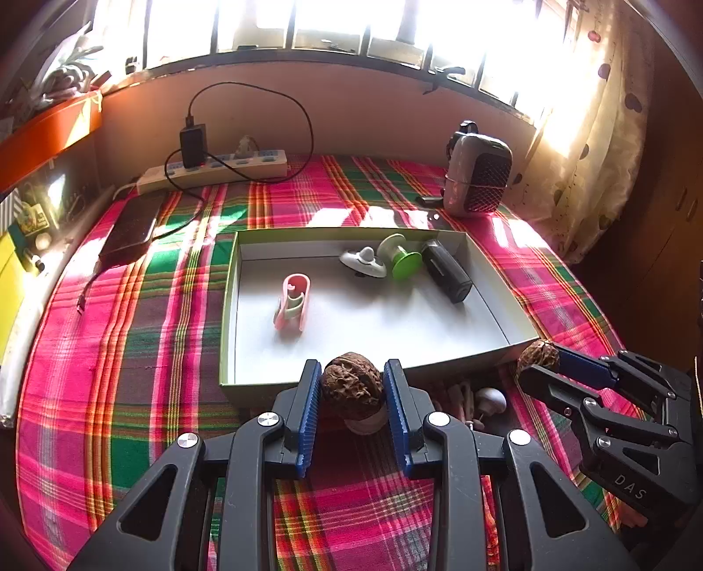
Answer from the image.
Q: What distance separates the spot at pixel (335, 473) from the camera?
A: about 13.9 centimeters
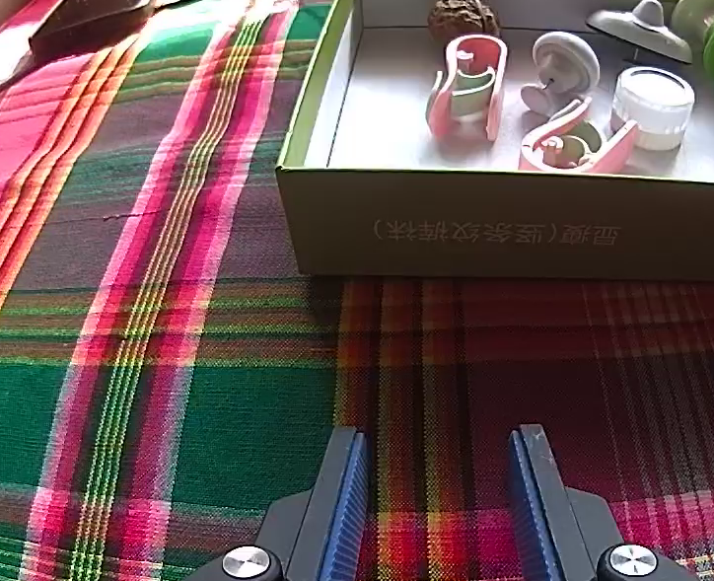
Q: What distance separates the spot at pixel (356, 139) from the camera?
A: about 19.6 centimeters
